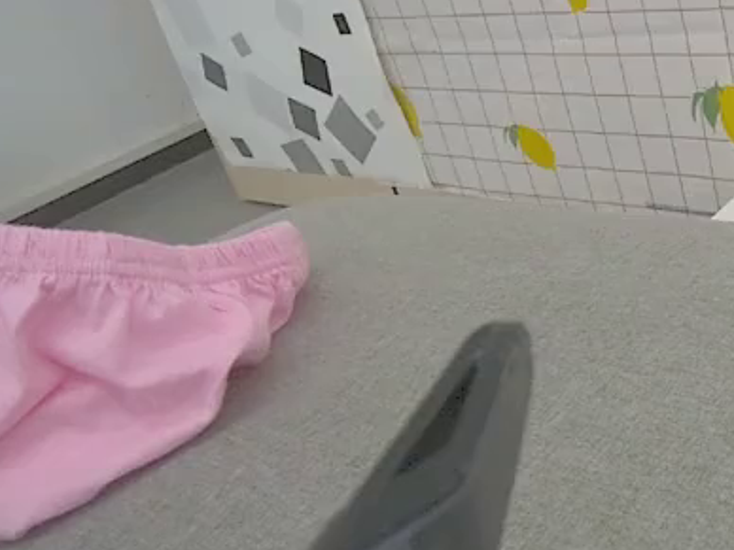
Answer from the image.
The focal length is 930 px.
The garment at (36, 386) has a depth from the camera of 420 millimetres.
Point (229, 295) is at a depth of 455 millimetres.
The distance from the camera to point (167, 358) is 424 millimetres.
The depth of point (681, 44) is 970 millimetres.
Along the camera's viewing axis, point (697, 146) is 1022 millimetres out.
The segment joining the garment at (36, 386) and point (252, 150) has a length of 1362 millimetres.
